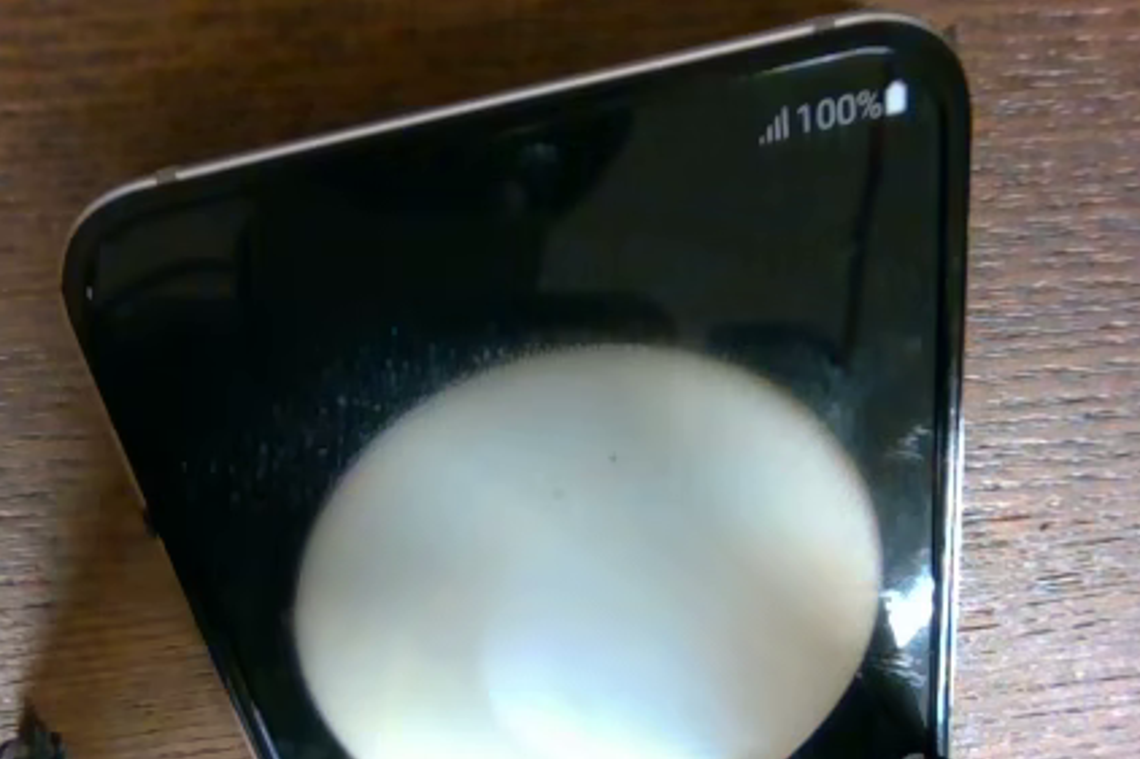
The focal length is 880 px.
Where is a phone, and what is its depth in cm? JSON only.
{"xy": [701, 201], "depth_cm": 7.0}
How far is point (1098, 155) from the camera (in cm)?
7.7
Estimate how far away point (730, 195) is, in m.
0.070
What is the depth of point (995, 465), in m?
0.089
